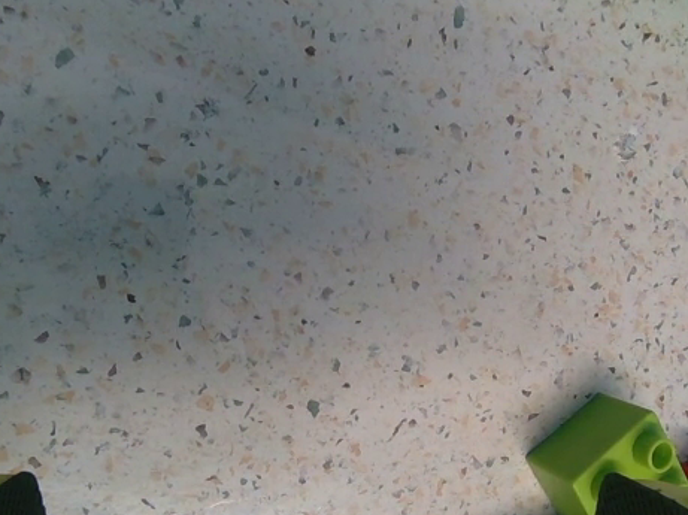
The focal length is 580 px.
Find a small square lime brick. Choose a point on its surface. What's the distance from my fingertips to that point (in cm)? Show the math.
Where the fingertips would meet: pixel (319, 508), depth ≈ 9.3 cm
Small square lime brick: pixel (612, 436), depth ≈ 15.6 cm
Ahead = object depth − fingertip depth = 15.6 − 9.3 = 6.3 cm
Right of the fingertips ≈ 8.0 cm
Down from the fingertips ≈ 0.4 cm
Straight-line distance = √(ahead² + right² + down²) = √(6.3² + 8.0² + 0.4²) = 10.2 cm
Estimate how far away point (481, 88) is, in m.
0.151
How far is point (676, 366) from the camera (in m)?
0.182
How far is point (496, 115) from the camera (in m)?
0.153
